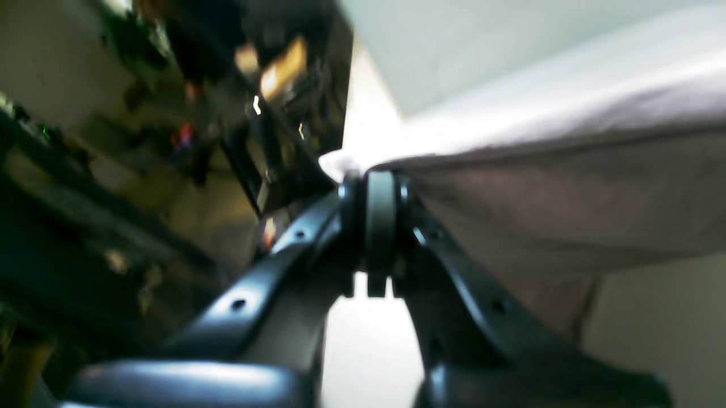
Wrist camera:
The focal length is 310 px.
depth of the surface at (623, 54) - 54 cm
distance the surface at (623, 54) to the surface at (578, 294) - 47 cm
the surface at (543, 95) depth from viewpoint - 59 cm
the surface at (688, 31) to the surface at (569, 87) dist - 19 cm
